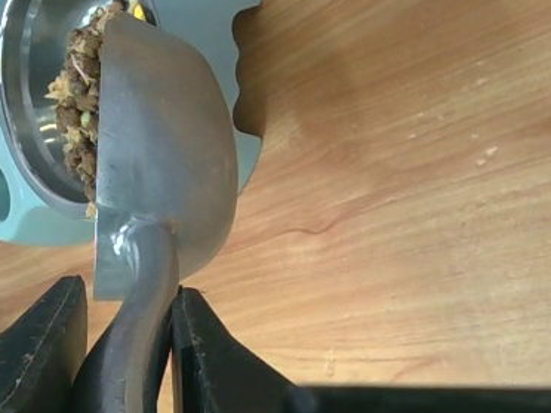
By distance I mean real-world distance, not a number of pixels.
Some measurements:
| pixel (x=15, y=228) → pixel (x=325, y=317) length | 0.180 m |
| pixel (x=65, y=296) to pixel (x=328, y=284) dist | 0.172 m |
| farther-by pixel (x=325, y=317) vs pixel (x=138, y=286) | 0.155 m |
| viewer distance to pixel (x=15, y=228) | 0.342 m |
| pixel (x=45, y=373) range from camera | 0.090 m |
| depth order pixel (x=520, y=253) vs pixel (x=328, y=284) - farther | pixel (x=328, y=284) |
